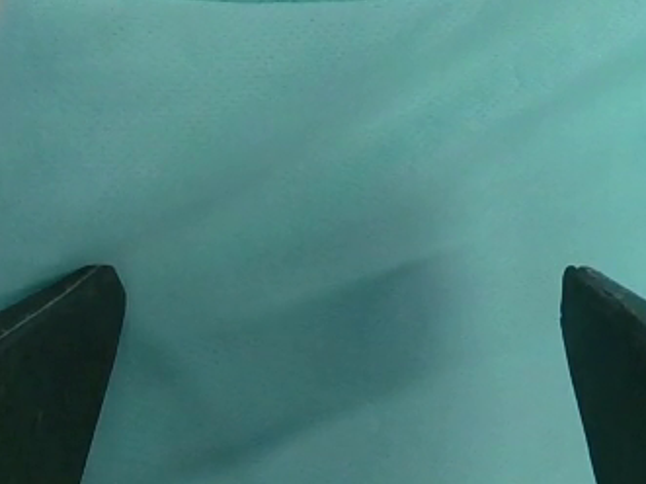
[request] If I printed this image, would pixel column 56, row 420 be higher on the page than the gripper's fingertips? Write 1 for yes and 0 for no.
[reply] 0.
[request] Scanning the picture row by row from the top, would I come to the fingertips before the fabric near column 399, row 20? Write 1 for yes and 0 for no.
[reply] 0.
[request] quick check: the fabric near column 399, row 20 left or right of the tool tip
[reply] Right.
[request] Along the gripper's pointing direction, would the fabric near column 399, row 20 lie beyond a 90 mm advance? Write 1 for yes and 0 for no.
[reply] 0
